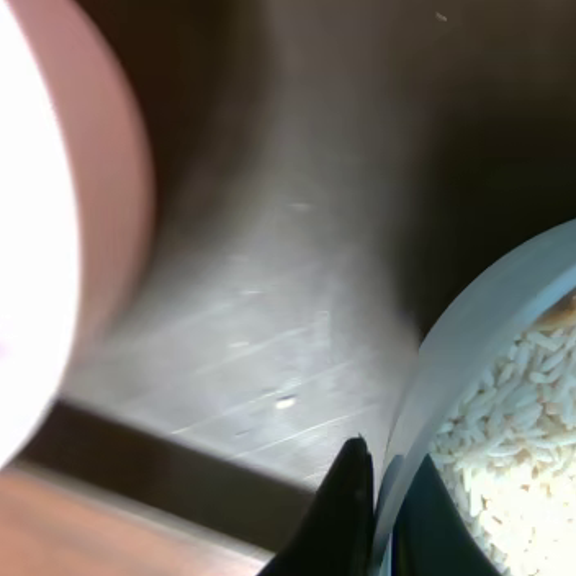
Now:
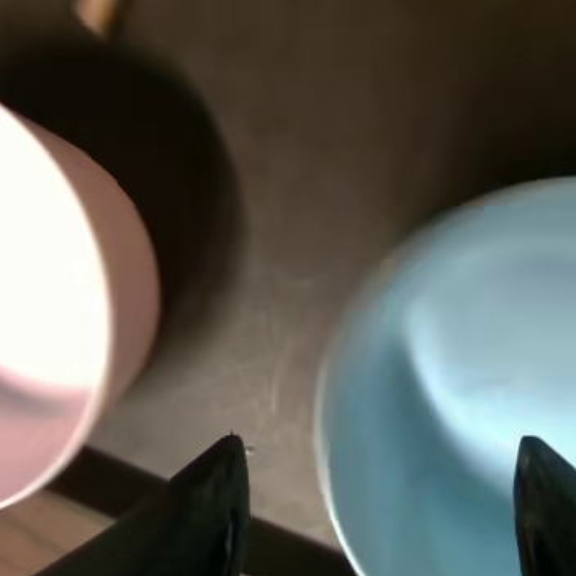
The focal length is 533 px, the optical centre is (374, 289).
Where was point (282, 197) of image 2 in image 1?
[329, 17]
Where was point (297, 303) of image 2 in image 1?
[354, 187]
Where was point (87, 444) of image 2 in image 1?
[64, 395]
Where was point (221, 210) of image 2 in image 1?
[234, 42]
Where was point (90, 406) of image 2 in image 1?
[49, 352]
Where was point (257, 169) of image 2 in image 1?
out of view
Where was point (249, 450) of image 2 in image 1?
[289, 397]
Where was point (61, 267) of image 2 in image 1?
out of view
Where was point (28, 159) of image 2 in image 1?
out of view
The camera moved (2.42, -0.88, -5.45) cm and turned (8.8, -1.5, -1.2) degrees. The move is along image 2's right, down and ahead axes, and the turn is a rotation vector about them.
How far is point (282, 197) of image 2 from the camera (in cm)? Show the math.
Match in image 1: (329, 17)
Lens distortion: small
With the camera's turn undone = (329, 17) rotated by (-8.8, 1.5, 1.2) degrees = (350, 113)
Disparity in y = 113 - 197 = -84 px
Pixels from centre = 113 - 289 = -176 px
Depth = (focal length · move down - pixels from centre · move ahead) / disparity = (533 · (-0.88) - (-176) · (-5.45)) / (-84) = (-469.04 - 959.2) / (-84) = -1428.24 / (-84) = 17.0 cm
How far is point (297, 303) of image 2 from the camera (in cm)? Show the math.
Match in image 1: (354, 187)
Lens distortion: small
With the camera's turn undone = (354, 187) rotated by (-8.8, 1.5, 1.2) degrees = (369, 270)
Disparity in x = 369 - 297 = 72 px
Pixels from centre = 369 - 374 = -5 px
Depth = (focal length · move right - pixels from centre · move ahead) / disparity = (533 · 2.42 - (-5) · (-5.45)) / 72 = (1289.86 - 27.25) / 72 = 1262.61 / 72 = 17.5 cm
